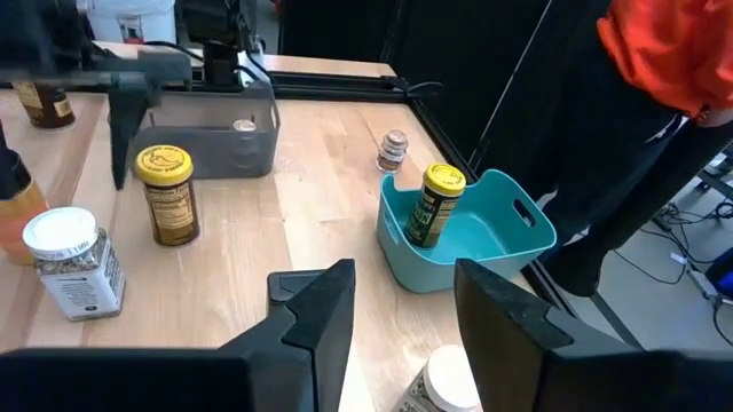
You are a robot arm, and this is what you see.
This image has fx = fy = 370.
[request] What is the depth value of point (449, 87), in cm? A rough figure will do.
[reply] The depth is 150 cm.
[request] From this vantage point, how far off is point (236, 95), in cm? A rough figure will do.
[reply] It's 56 cm away.
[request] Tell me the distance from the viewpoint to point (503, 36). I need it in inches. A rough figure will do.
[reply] That's 55 in.
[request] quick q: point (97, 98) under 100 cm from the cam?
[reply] yes
